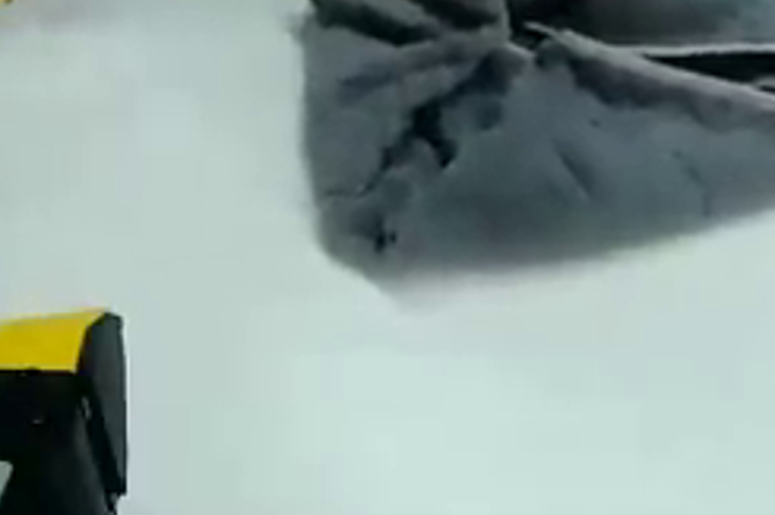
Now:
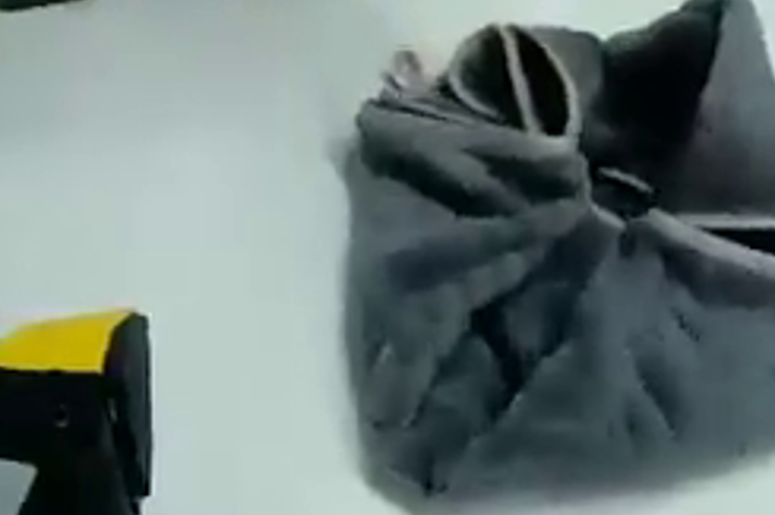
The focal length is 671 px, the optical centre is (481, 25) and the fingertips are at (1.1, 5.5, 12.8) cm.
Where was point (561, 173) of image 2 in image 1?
[482, 6]
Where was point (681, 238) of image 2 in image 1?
[587, 51]
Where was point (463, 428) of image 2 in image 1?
[407, 189]
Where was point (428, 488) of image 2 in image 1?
[379, 242]
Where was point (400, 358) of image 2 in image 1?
[350, 145]
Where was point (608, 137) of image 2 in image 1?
out of view
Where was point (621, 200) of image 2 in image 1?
[542, 45]
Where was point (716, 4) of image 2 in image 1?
out of view
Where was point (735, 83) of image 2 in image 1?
out of view
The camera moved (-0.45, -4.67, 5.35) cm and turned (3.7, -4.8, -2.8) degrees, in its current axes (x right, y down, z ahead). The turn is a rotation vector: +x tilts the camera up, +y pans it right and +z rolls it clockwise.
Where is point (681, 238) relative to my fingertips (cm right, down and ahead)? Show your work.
Match in image 1: (587, 51)
Lens distortion: too large to triangulate
Estimated depth ≈ 23.5 cm
Right of the camera ≈ 7.5 cm
Down from the camera ≈ 8.0 cm
From the fingertips = (right, down, depth) - fingertips = (7.5, 8.0, 23.5) - (1.1, 5.5, 12.8) = (6.4, 2.5, 10.7) cm
Would the fingertips close on that exact spot? no
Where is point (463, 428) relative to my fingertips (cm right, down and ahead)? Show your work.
Match in image 1: (407, 189)
Lens distortion: too large to triangulate
Estimated depth ≈ 17.4 cm
Right of the camera ≈ -0.5 cm
Down from the camera ≈ 12.0 cm
From the fingertips = (right, down, depth) - fingertips = (-0.5, 12.0, 17.4) - (1.1, 5.5, 12.8) = (-1.6, 6.5, 4.6) cm
Would the fingertips close on that exact spot? no
